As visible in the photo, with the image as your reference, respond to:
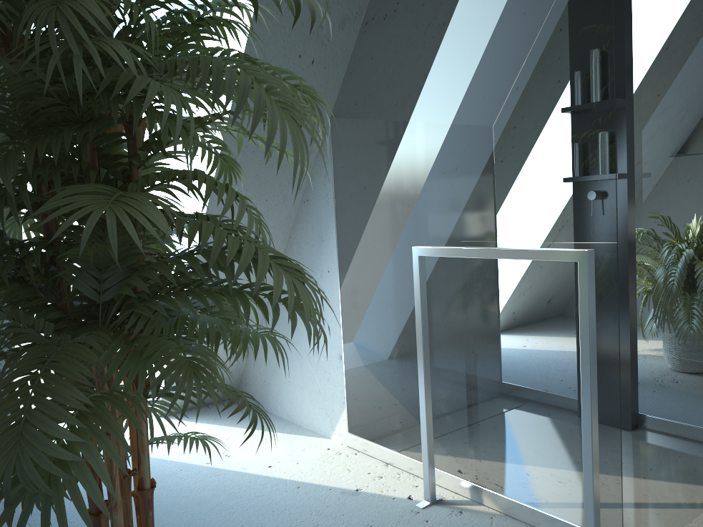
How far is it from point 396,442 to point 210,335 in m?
1.50

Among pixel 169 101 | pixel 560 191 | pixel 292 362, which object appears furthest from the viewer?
pixel 292 362

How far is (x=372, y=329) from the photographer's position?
8.08ft

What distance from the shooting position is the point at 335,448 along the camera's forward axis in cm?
265

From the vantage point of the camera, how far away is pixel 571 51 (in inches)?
66.0

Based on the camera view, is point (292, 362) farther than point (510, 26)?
Yes

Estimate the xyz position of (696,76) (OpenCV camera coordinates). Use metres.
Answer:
(1.30, -0.71, 2.38)

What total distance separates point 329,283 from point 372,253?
1.07 feet

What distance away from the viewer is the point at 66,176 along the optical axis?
3.79 ft

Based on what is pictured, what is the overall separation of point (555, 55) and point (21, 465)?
5.15ft

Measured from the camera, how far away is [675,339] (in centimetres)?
254

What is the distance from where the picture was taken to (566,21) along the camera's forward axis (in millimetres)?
1681

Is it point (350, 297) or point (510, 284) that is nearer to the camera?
point (510, 284)

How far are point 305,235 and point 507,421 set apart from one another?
1.22m

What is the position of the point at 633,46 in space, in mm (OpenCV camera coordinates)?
(1142, -876, 2557)

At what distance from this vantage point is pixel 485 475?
207cm

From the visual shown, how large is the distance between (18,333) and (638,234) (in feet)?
7.66

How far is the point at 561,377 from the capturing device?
1.80 meters

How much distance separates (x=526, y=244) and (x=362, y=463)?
45.2 inches

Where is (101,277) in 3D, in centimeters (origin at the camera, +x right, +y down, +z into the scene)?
(-43, 2, 110)

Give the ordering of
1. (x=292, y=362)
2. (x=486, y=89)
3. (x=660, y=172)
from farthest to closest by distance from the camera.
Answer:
(x=292, y=362) → (x=660, y=172) → (x=486, y=89)

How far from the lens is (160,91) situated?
1187 mm

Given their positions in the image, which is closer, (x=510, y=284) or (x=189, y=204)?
(x=510, y=284)
